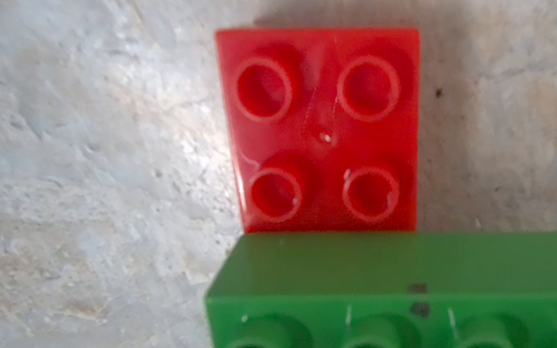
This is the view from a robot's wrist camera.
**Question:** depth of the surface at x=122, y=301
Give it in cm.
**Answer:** 12.4 centimetres

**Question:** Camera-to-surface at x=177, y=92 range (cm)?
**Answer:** 10.3 centimetres

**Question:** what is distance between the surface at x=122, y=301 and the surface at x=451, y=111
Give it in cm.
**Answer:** 9.2 centimetres

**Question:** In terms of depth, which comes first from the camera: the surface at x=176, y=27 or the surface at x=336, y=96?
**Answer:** the surface at x=336, y=96

